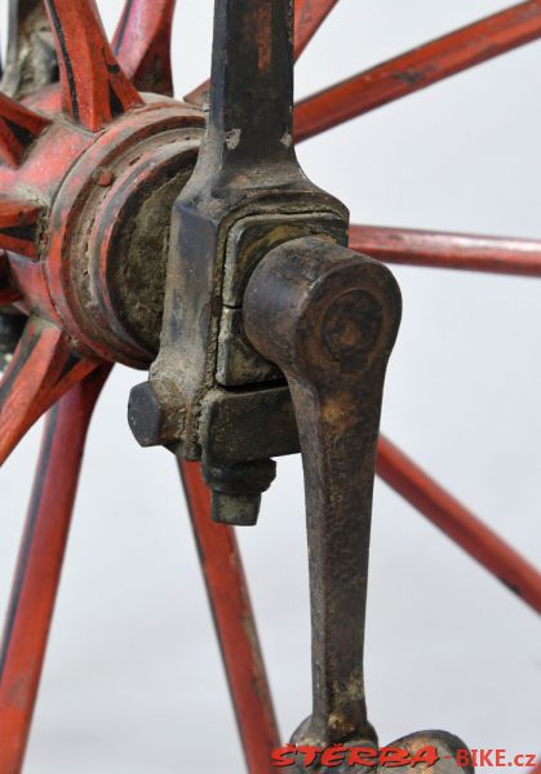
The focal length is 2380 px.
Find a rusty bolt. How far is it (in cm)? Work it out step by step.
Pixel: (239, 490)
Edges: (213, 520), (265, 459)
Apparent span = sqrt((265 - 213)^2 + (520 - 459)^2) = 80 px
Physical span ≈ 2.4 cm
Depth = focal length * physical span / apparent span = 2380 * 2.4 / 80 = 71.4 cm
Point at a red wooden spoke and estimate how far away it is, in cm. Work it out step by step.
Pixel: (234, 625)
Edges: (193, 462), (270, 769)
Apparent span = sqrt((270 - 193)^2 + (769 - 462)^2) = 317 px
Physical span ≈ 12.5 cm
Depth = focal length * physical span / apparent span = 2380 * 12.5 / 317 = 93.8 cm
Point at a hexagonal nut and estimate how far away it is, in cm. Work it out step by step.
Pixel: (156, 413)
Edges: (156, 378), (158, 445)
Apparent span = sqrt((158 - 156)^2 + (445 - 378)^2) = 67 px
Physical span ≈ 2.0 cm
Depth = focal length * physical span / apparent span = 2380 * 2.0 / 67 = 71.0 cm
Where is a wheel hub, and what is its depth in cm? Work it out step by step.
Pixel: (106, 223)
Edges: (88, 355), (145, 97)
Apparent span = sqrt((145 - 88)^2 + (355 - 97)^2) = 264 px
Physical span ≈ 8.5 cm
Depth = focal length * physical span / apparent span = 2380 * 8.5 / 264 = 76.6 cm
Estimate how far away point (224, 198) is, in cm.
69.9
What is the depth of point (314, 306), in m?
0.669
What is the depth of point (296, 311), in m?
0.669
